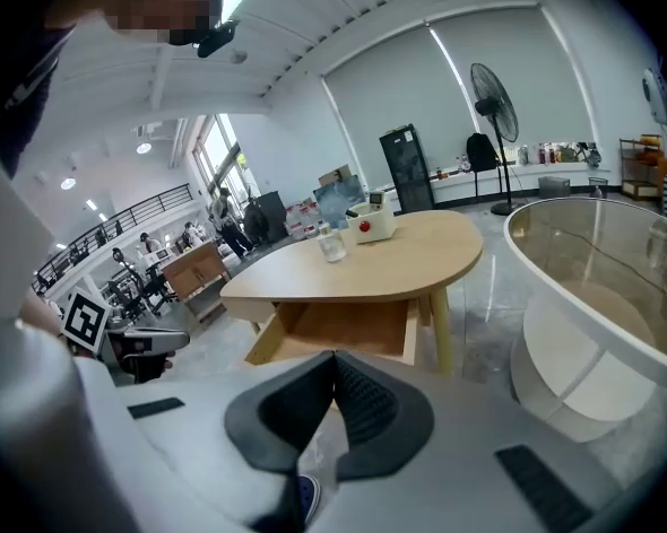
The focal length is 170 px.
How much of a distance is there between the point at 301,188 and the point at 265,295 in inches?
123.18

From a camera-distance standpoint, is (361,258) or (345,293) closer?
(345,293)

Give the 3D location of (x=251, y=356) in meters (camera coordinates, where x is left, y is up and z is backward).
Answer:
(0.187, -0.206, -0.342)

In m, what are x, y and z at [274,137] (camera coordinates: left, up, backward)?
(1.161, 2.526, -2.749)

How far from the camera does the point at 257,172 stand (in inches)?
135.11

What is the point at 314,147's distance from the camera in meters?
2.52

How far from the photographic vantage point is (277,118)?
248.5 centimetres

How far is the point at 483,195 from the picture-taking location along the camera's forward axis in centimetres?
166.8

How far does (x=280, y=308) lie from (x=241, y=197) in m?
5.50

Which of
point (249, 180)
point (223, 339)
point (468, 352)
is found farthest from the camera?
point (249, 180)

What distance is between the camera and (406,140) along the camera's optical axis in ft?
4.74

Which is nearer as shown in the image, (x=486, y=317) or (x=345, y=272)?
(x=345, y=272)

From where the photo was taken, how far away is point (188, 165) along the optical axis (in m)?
4.91

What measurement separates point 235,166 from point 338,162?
11.646ft

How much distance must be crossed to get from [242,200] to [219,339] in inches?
186.06

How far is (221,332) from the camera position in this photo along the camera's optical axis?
1.38m

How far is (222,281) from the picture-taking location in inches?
78.26

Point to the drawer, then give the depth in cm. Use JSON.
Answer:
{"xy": [341, 323], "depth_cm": 39.6}
